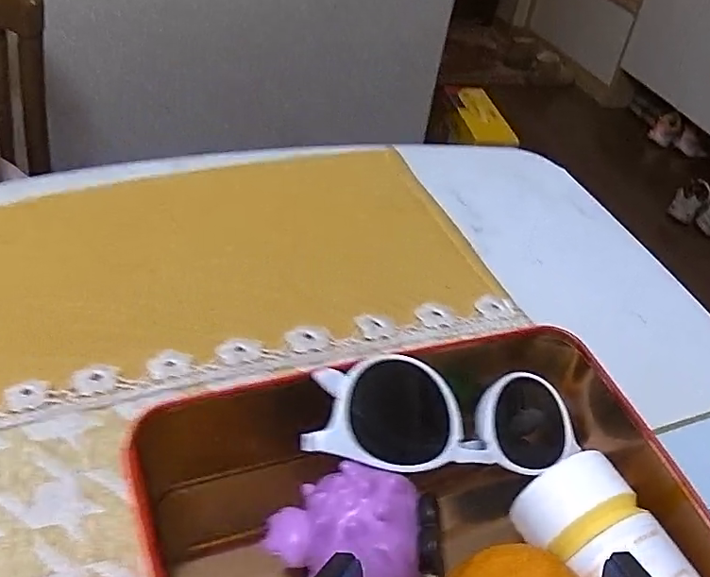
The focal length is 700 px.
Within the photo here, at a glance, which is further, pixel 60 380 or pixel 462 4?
pixel 462 4

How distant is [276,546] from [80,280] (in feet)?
0.697

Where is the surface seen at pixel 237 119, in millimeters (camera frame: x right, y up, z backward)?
(-212, 299, -1214)

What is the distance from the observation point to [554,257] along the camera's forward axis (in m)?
0.439

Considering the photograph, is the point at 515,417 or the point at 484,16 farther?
the point at 484,16

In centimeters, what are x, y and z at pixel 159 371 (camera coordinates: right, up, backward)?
(-9.4, -3.7, -32.8)

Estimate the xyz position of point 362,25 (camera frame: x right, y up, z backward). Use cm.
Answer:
(-0.2, 46.3, -118.4)

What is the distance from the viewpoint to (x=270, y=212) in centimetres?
43.3

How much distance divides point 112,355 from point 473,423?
0.583 feet

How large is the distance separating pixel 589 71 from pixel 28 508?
2.737m

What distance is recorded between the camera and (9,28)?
30.75 inches

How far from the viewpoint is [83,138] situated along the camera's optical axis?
1.115 m

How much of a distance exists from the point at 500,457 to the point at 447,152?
12.11 inches

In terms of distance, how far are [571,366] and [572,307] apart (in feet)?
0.421

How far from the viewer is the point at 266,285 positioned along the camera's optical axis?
1.249 feet

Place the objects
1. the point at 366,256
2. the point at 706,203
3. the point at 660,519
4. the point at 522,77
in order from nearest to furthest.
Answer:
the point at 660,519
the point at 366,256
the point at 706,203
the point at 522,77

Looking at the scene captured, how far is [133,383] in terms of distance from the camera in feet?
1.053

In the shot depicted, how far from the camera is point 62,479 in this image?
0.279 metres

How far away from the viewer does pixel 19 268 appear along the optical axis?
374 mm

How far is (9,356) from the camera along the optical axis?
325 mm

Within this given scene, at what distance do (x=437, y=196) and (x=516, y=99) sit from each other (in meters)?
2.141

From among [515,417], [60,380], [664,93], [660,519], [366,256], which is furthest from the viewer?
[664,93]

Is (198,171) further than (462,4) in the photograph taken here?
No
